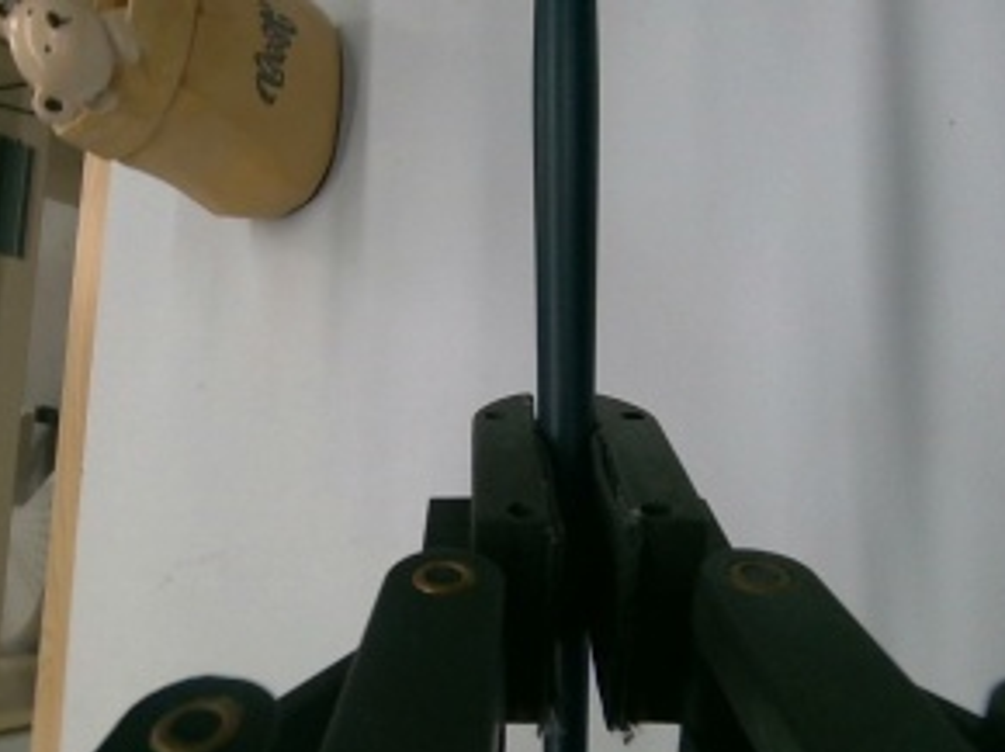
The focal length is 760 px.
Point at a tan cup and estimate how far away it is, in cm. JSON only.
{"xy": [230, 95], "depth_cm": 23.8}
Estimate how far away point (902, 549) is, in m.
0.140
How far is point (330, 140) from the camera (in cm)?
26.7
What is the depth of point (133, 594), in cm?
33.9
